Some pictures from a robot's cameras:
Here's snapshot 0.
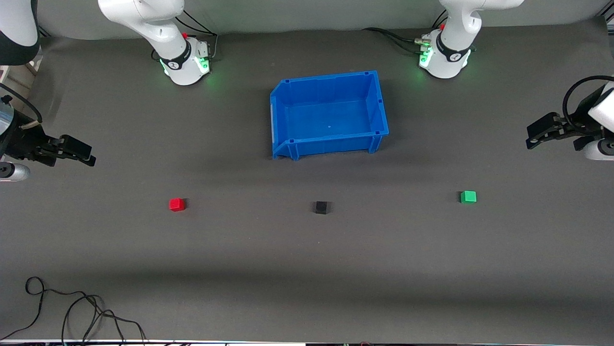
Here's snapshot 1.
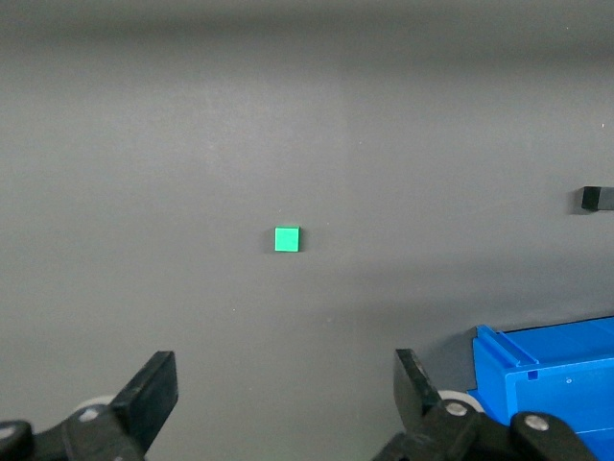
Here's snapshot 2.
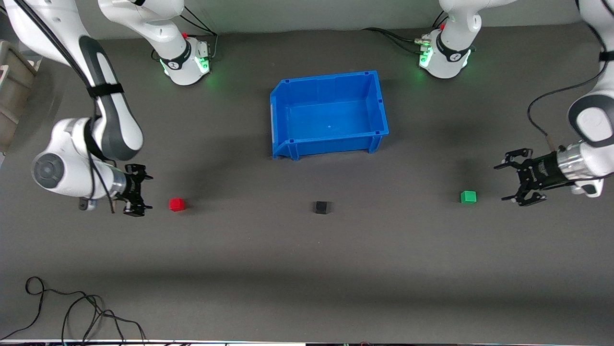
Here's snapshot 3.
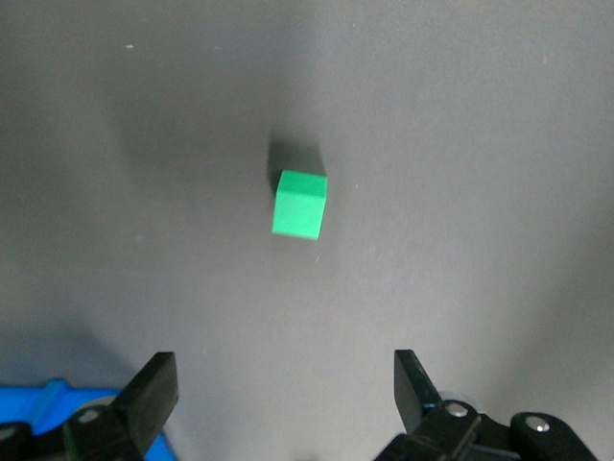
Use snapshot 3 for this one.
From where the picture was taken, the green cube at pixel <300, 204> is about 10.2 inches away.
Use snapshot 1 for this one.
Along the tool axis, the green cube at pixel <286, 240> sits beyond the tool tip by 16.4 inches.
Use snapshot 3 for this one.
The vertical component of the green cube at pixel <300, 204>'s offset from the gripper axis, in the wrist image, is 2.9 inches up.
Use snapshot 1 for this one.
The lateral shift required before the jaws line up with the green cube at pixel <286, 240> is 1.1 inches to the left.
